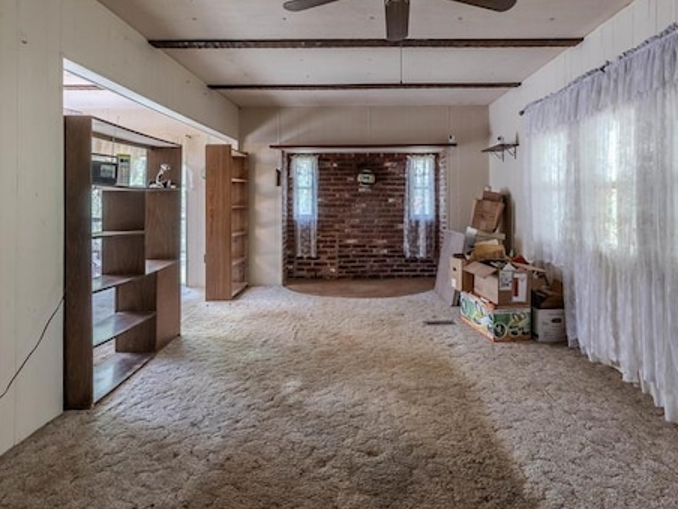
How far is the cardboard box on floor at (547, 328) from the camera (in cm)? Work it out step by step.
Edges: (550, 308), (550, 344)
True span ≈ 29.7 cm
Span in the image = 344 − 308 = 36 px
Focal length ≈ 410 px
Depth = focal length × true span / span in the image = 410 × 29.7 / 36 = 338.2 cm
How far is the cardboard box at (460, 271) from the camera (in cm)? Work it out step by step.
Edges: (460, 255), (460, 292)
True span ≈ 37.1 cm
Span in the image = 292 − 255 = 37 px
Depth = focal length × true span / span in the image = 410 × 37.1 / 37 = 411.1 cm
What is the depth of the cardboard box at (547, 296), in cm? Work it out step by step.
Edges: (531, 294), (563, 294)
True span ≈ 27.6 cm
Span in the image = 563 − 531 = 32 px
Depth = focal length × true span / span in the image = 410 × 27.6 / 32 = 353.6 cm
